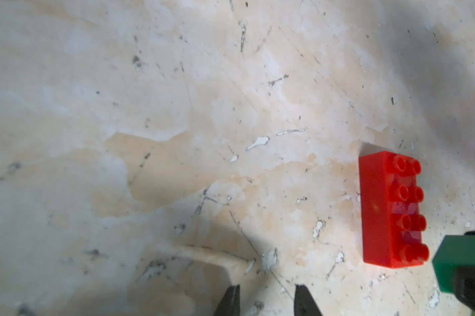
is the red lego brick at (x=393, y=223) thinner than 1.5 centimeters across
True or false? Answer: false
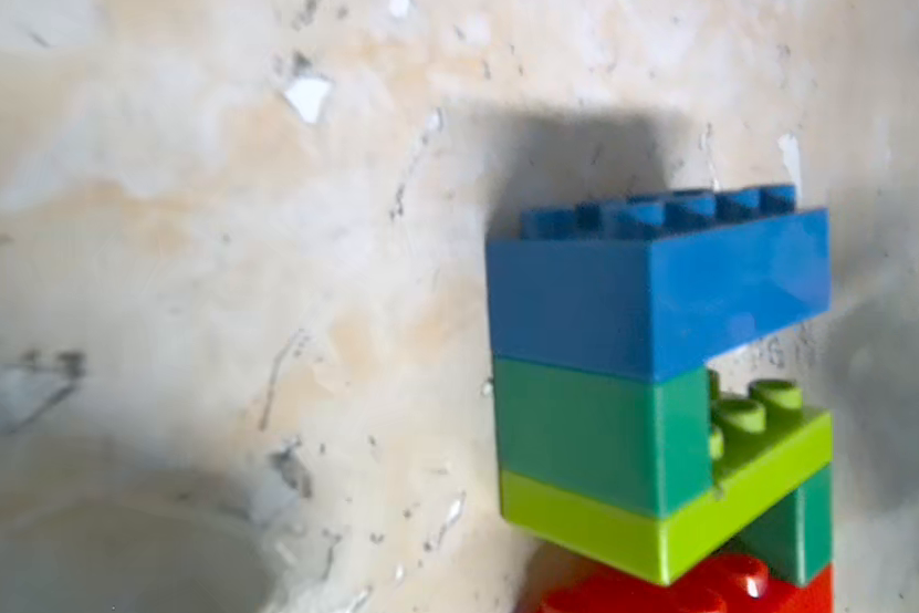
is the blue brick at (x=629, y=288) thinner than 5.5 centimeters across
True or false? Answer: true
